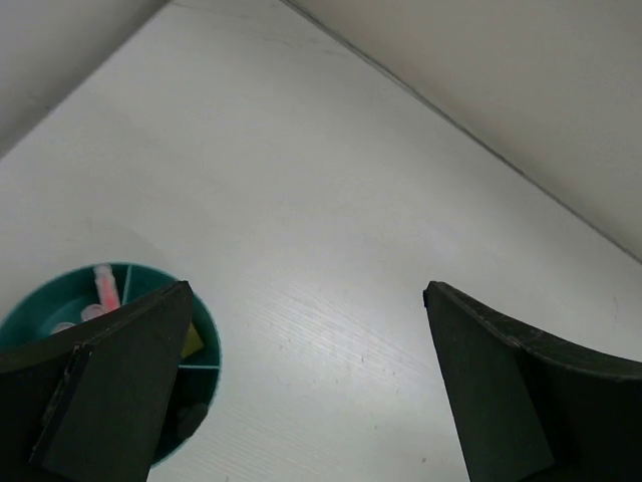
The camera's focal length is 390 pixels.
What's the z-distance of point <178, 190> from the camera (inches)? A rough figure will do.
17 in.

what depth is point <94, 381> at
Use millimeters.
Point <94, 381> sits about 87 mm away.

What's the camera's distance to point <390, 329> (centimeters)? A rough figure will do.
It's roughly 48 cm from the lens.

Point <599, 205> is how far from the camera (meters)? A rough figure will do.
Estimated at 0.69 m.

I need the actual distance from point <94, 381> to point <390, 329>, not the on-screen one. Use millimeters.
Just about 416 mm.

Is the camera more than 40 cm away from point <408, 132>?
Yep

